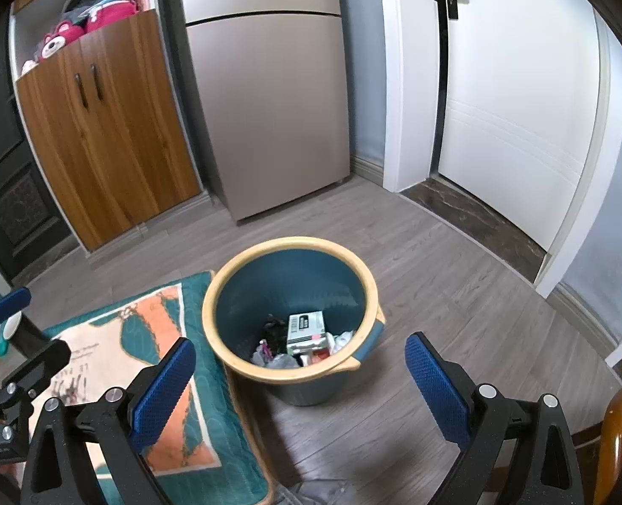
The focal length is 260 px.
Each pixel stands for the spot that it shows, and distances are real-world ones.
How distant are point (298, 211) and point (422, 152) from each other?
62.6cm

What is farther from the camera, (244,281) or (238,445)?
(244,281)

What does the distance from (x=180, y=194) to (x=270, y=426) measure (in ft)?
3.067

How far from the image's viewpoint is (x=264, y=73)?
683 millimetres

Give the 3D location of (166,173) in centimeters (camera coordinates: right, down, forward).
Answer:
(-57.2, -32.3, 89.5)

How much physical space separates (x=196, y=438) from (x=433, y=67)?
131.8 cm

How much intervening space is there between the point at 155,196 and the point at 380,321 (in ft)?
3.238

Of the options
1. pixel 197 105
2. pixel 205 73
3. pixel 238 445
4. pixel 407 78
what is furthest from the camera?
pixel 407 78

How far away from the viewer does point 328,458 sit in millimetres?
389

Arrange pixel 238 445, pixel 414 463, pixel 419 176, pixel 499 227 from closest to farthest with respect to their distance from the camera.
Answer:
pixel 238 445
pixel 414 463
pixel 499 227
pixel 419 176

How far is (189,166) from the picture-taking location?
94.3 centimetres

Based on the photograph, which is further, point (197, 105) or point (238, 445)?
point (197, 105)

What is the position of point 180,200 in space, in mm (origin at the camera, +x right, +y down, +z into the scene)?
(-550, -228, 998)

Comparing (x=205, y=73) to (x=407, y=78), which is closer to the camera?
(x=205, y=73)

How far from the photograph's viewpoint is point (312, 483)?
30.9cm

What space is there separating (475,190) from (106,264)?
5.566 ft

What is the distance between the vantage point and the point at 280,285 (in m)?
0.499

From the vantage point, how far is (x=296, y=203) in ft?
3.448

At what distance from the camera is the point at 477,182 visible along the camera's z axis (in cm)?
99.3

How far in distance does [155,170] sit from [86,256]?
49.7 cm

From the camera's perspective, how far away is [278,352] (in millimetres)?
467

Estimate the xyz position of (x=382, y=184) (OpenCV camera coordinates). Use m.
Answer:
(0.319, -0.305, 1.104)

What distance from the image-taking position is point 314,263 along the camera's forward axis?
1.532 ft
